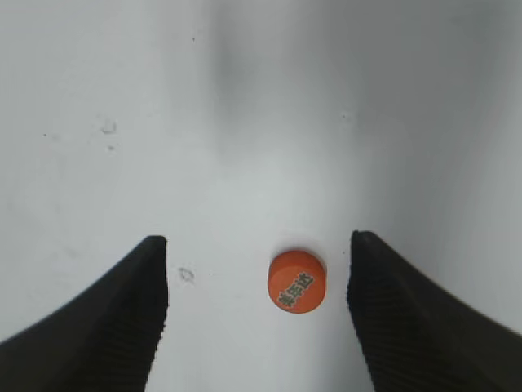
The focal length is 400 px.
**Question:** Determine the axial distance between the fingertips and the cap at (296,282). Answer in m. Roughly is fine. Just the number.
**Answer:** 0.06

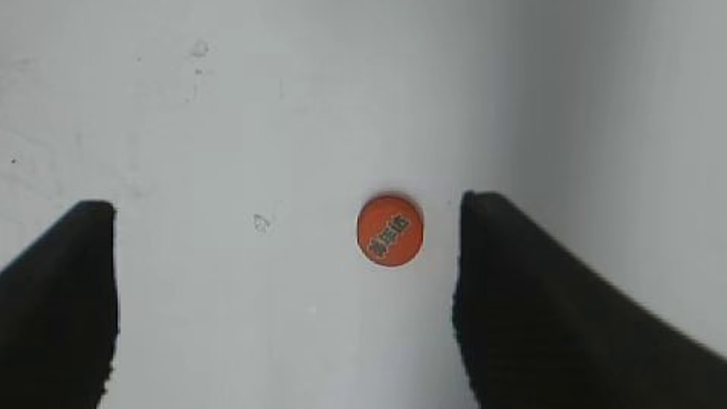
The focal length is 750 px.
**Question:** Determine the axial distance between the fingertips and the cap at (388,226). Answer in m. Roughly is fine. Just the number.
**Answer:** 0.18

